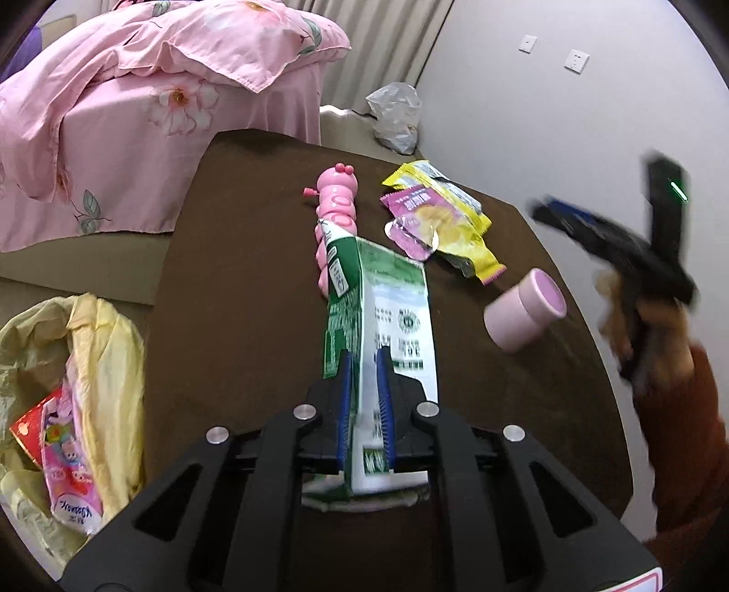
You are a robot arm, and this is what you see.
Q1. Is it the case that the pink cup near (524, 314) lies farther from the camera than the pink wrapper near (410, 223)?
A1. No

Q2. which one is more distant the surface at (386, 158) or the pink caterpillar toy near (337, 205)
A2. The surface at (386, 158)

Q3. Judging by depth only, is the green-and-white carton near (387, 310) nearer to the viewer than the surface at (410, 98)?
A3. Yes

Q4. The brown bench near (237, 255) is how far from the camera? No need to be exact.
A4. About 186 millimetres

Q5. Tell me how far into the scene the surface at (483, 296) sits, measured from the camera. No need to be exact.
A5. About 263 millimetres

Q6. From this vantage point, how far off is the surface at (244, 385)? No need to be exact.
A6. About 140 millimetres

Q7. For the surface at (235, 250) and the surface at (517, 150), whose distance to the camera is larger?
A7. The surface at (517, 150)

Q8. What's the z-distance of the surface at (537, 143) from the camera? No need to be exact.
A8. About 713 millimetres

